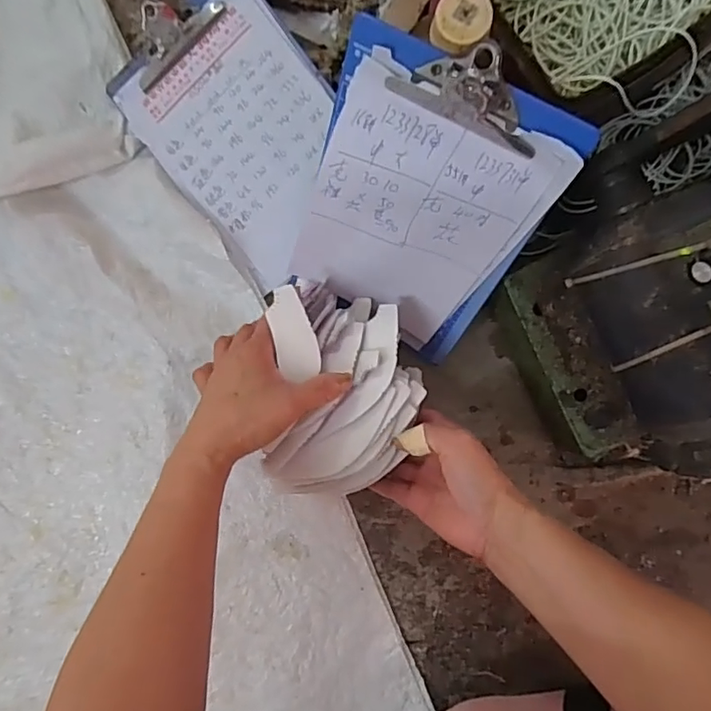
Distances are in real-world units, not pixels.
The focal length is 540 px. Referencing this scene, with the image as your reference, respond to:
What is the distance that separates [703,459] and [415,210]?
229 millimetres

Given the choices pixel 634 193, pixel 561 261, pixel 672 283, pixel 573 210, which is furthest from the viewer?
pixel 573 210

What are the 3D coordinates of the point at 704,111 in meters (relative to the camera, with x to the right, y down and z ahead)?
(0.190, -0.132, 0.309)

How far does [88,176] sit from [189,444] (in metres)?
0.28

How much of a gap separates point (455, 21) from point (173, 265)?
0.30m

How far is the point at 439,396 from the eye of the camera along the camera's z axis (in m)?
0.46

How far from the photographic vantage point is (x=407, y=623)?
464 millimetres

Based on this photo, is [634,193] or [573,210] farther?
[573,210]

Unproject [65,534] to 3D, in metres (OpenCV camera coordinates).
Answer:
(-0.262, 0.162, 0.472)

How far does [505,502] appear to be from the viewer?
0.34 m

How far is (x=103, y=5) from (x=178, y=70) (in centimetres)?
9.7

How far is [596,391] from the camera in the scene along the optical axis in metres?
0.40

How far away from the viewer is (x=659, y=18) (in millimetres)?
360

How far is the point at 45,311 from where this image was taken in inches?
18.56

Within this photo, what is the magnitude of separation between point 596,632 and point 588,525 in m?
0.19

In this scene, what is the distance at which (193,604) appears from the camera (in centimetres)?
29.1

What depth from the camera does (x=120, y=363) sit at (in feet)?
1.54

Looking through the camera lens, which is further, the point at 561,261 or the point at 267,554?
the point at 267,554

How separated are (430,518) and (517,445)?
11.8cm

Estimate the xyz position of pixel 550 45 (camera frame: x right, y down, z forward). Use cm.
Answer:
(12.7, -20.2, 37.2)

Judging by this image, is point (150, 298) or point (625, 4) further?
point (150, 298)

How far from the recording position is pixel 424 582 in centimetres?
46.7

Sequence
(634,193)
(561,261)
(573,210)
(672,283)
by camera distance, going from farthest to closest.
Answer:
(573,210) > (561,261) > (634,193) > (672,283)
